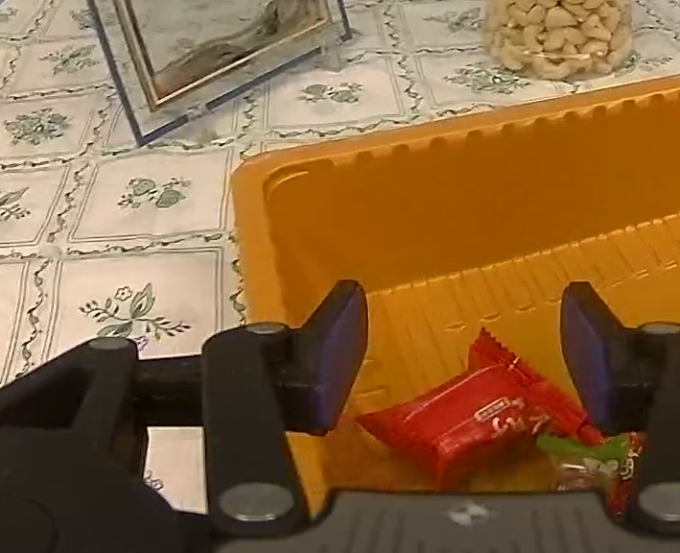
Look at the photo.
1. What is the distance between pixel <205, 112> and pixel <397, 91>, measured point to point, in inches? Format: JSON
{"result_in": 4.6}
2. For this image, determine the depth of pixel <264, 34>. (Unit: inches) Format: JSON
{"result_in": 16.5}
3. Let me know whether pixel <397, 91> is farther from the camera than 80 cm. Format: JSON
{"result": false}
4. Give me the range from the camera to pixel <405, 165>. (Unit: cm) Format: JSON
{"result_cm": 28.5}
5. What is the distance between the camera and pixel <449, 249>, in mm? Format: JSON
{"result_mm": 307}
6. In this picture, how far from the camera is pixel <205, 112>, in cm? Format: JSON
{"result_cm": 40.8}
